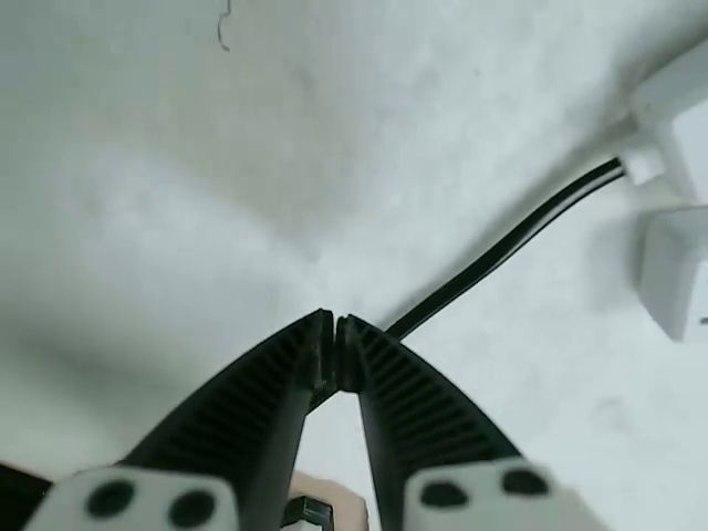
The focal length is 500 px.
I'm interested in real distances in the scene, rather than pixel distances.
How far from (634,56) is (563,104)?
0.058ft

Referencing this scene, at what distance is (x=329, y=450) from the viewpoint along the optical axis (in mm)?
188

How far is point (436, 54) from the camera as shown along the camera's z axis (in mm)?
119

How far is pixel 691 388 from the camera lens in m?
0.162

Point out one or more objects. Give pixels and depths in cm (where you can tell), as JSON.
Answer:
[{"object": "white block", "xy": [677, 271], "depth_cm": 12.2}, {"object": "black cable", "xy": [498, 249]}]

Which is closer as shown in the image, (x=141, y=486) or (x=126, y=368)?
(x=141, y=486)

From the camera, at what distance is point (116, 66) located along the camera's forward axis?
0.125 meters

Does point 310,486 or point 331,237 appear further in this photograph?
point 310,486

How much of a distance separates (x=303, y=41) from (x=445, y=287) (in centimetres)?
7.7

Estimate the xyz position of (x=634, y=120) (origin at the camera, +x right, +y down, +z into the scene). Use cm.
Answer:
(7.0, -3.4, 12.3)

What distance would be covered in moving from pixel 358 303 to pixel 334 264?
0.015 metres

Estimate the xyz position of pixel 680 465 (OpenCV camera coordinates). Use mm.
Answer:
(119, 74, 179)

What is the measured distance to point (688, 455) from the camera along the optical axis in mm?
176

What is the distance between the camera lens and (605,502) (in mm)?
190

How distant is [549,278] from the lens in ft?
0.478

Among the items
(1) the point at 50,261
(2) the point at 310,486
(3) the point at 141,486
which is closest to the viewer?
(3) the point at 141,486

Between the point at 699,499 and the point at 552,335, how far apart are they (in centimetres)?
10.1

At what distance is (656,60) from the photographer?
0.382 ft
